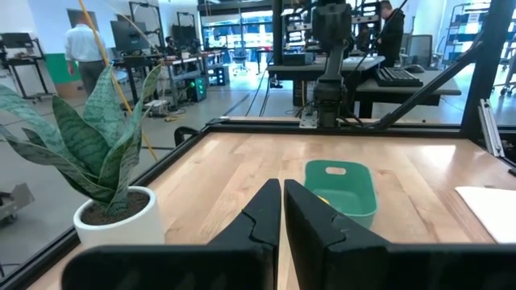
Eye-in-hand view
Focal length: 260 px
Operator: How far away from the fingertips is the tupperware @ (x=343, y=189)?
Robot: 37.7 cm.
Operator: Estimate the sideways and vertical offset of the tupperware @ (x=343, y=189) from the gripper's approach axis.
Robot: 13.4 cm to the right / 17.0 cm down.
